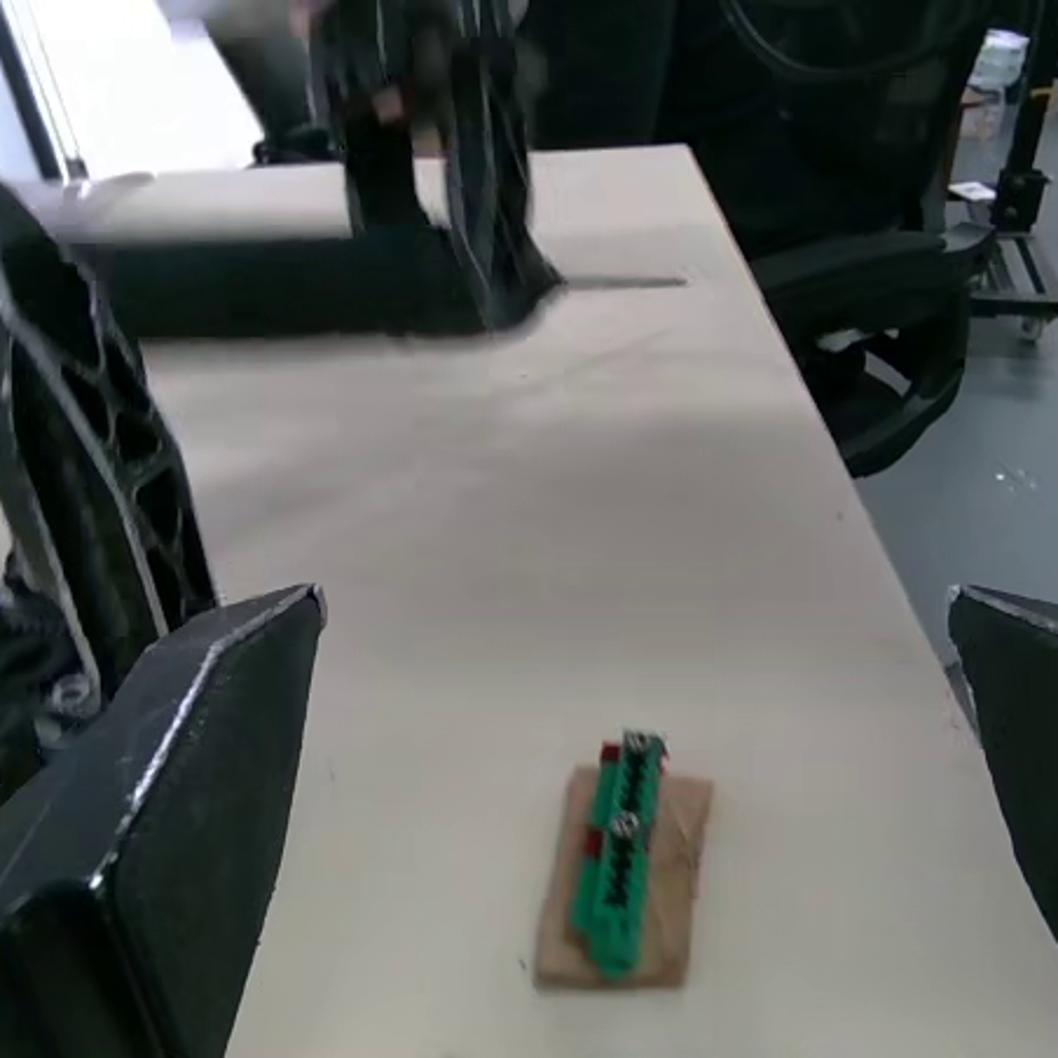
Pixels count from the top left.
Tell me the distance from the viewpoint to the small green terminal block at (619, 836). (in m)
0.176 meters
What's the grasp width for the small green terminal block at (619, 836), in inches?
0.5 inches
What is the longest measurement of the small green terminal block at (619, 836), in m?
0.049 meters
